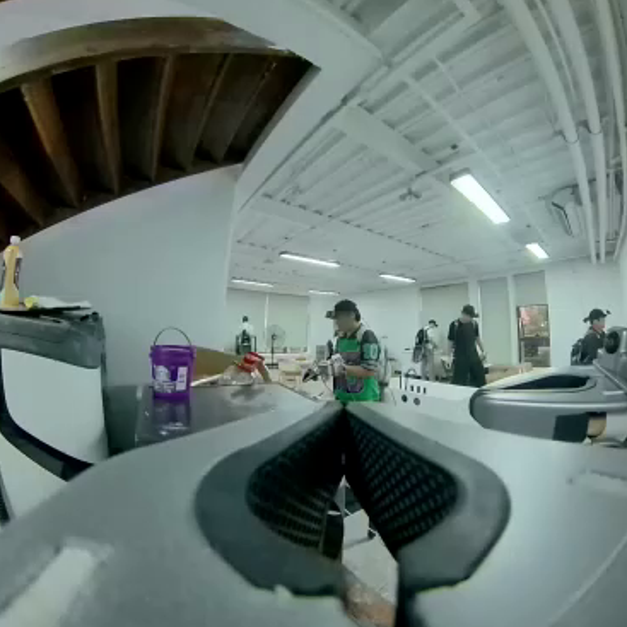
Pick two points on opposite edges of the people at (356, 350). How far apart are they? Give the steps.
Physical size ≈ 35.3 cm
Opposite edges: (335, 350), (380, 350)
Size in the image = 380 − 335 = 45 px
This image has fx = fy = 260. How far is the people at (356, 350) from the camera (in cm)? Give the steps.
Distance = focal length × physical size / size in the image = 260 × 35.3 / 45 = 204.0 cm
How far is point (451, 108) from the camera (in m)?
1.541
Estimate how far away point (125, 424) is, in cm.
89.3
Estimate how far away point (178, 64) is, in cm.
87.2
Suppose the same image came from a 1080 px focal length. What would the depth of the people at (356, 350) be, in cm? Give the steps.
Distance = focal length × physical size / size in the image = 1080 × 35.3 / 45 = 847.2 cm
